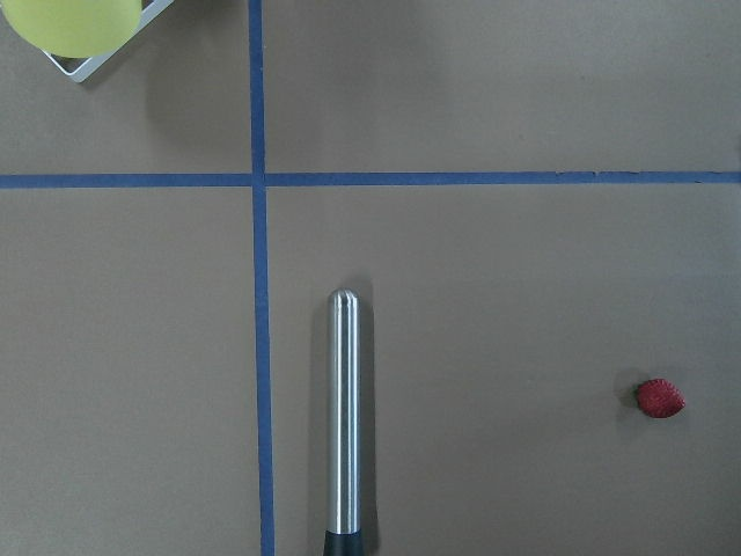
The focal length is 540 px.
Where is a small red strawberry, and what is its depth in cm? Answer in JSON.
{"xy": [660, 399], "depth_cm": 40.7}
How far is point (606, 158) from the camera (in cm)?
43.3
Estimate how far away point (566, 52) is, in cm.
43.2
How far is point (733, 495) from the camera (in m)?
0.44
